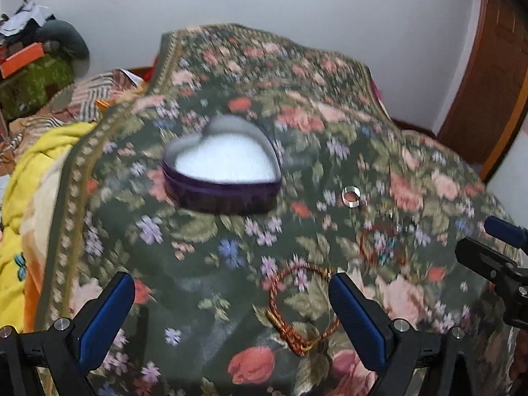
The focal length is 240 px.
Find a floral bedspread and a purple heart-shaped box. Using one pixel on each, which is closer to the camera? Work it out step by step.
Floral bedspread: pixel (196, 377), depth ≈ 10.7 cm
Purple heart-shaped box: pixel (214, 197), depth ≈ 17.8 cm
Compare the depths: 10.7 < 17.8
Closer to the camera: floral bedspread
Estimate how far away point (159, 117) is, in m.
0.27
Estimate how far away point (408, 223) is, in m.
0.20
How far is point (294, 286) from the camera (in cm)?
15.2
